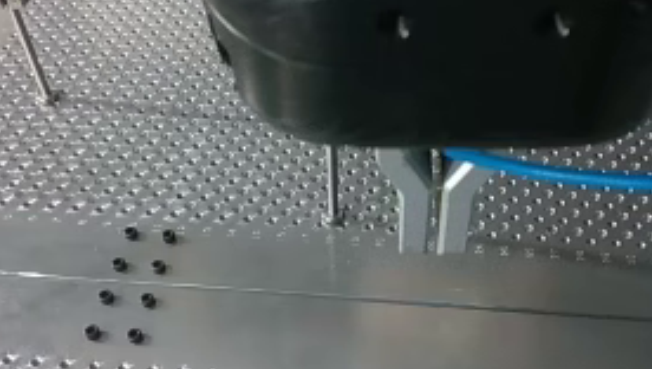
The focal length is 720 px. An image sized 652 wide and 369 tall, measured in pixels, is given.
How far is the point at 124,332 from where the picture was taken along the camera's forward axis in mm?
527

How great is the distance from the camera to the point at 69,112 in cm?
68.7

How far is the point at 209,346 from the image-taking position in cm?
51.7

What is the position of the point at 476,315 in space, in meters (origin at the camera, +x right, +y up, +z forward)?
(0.111, -0.098, 0.526)

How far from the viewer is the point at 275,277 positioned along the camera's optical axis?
1.821 feet

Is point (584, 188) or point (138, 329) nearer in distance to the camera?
point (138, 329)

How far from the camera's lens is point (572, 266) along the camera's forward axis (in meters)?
0.554

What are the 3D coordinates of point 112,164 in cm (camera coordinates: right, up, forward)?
(-18.5, 1.7, 64.0)

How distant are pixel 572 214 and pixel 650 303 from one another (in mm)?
98

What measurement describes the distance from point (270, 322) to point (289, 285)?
0.115 feet

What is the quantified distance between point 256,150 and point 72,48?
0.244m

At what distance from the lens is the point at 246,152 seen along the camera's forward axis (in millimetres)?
647

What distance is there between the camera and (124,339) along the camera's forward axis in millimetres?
523

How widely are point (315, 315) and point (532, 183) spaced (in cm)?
22.8

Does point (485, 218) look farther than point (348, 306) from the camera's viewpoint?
Yes

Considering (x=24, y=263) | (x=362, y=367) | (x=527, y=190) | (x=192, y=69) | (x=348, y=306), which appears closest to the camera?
(x=362, y=367)

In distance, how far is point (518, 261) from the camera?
0.559 metres

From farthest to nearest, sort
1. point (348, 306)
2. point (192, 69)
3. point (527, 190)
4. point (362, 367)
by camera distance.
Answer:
point (192, 69)
point (527, 190)
point (348, 306)
point (362, 367)

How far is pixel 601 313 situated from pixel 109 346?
0.358 metres

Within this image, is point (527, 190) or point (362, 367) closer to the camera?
point (362, 367)

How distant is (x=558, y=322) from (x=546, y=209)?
11.1 cm

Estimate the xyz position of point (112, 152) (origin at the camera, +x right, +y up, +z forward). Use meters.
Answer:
(-0.187, 0.028, 0.649)

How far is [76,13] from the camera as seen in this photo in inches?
31.16
